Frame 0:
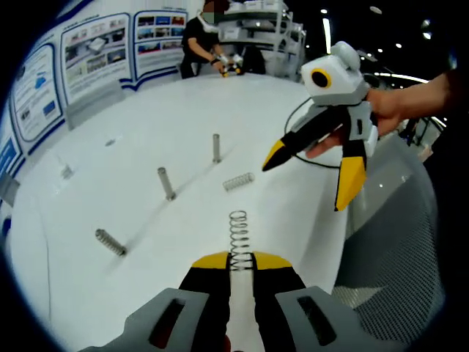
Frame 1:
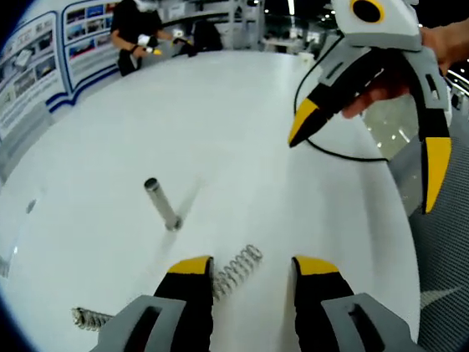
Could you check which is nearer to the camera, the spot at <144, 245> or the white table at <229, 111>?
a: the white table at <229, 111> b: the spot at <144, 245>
b
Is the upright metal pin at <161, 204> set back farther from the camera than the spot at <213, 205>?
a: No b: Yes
a
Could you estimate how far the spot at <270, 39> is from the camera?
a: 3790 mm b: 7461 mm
a
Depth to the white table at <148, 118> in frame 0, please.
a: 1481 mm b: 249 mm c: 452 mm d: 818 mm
c
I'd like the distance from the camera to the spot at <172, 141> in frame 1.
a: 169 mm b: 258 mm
b
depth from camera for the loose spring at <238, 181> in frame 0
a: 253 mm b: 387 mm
a
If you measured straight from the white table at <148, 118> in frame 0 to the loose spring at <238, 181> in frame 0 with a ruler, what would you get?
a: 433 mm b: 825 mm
a
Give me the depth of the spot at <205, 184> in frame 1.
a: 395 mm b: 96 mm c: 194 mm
c
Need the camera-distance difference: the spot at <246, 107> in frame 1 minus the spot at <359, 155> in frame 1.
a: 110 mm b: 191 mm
a
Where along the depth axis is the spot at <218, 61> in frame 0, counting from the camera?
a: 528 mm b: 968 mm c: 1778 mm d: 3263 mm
b
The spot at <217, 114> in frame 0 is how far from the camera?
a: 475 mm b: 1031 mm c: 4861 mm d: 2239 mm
a
